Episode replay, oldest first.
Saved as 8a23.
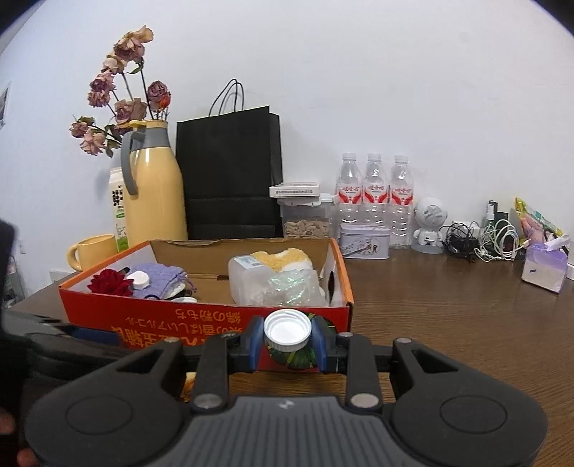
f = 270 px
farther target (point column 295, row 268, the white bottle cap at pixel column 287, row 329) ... point column 295, row 268
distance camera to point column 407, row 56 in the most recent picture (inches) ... 19.3
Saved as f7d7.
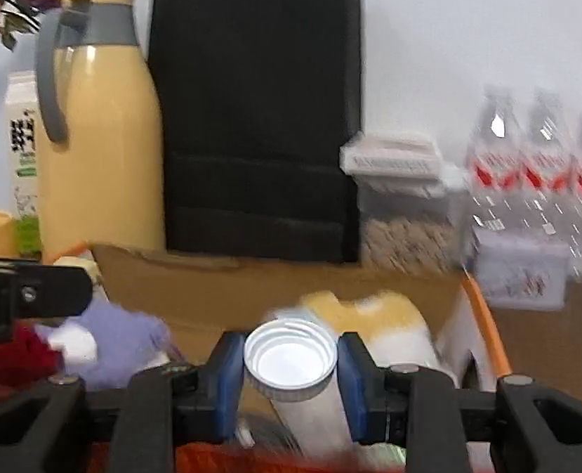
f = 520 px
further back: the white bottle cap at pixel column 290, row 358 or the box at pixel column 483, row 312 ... box
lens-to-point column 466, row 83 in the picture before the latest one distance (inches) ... 18.8
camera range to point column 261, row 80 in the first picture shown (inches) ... 22.9
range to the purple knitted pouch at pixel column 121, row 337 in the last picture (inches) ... 12.5
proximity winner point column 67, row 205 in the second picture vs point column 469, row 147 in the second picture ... point column 67, row 205 in the second picture
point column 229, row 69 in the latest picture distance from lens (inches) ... 22.1
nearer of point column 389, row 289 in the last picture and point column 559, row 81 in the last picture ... point column 389, row 289 in the last picture
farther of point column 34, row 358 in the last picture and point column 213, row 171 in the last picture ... point column 213, row 171 in the last picture
